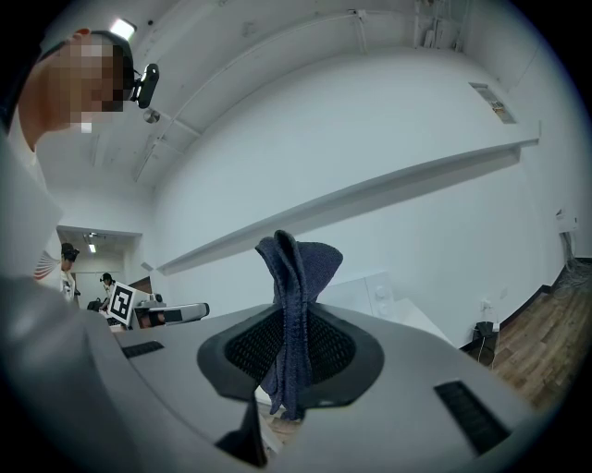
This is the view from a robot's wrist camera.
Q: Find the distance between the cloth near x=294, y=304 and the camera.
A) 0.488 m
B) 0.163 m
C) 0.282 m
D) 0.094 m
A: D) 0.094 m
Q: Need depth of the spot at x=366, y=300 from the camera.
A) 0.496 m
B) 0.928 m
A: A) 0.496 m
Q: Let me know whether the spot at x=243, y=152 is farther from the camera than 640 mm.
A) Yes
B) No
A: A) Yes
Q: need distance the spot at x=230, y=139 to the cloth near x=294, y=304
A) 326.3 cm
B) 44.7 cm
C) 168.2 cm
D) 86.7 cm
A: C) 168.2 cm
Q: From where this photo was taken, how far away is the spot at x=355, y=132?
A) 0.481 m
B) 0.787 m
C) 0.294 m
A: B) 0.787 m
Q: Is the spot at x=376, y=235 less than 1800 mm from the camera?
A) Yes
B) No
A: A) Yes
